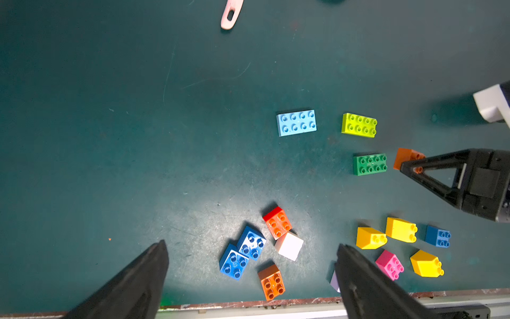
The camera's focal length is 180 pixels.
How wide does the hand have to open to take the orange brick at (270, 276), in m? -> Around 0.031 meters across.
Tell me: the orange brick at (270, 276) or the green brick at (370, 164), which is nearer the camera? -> The orange brick is in front.
